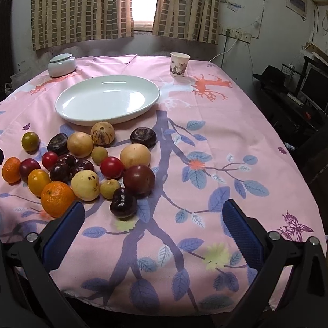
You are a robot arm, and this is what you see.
estimated width of the dark chestnut-shaped fruit at (123, 203): 3.1 centimeters
the green citrus at (30, 141) vs the lidded white jar at (62, 64) nearer camera: the green citrus
measured depth of the yellow fruit at (39, 181): 18.3 centimeters
the dark red plum at (139, 180) depth value: 19.8 centimeters
